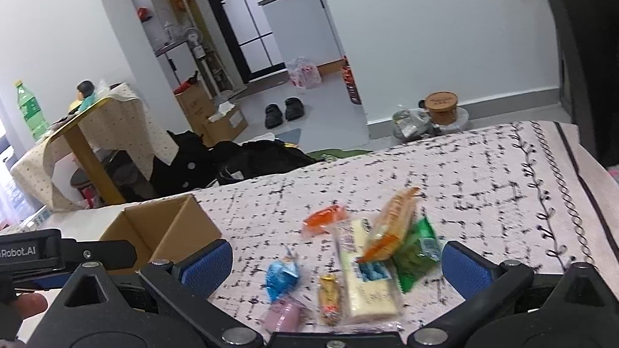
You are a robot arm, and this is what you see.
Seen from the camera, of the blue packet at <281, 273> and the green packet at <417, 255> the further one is the blue packet.
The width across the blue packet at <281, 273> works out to 0.034 m.
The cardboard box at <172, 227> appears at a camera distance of 0.340 m.
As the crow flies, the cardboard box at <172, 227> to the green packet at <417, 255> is 0.271 m.
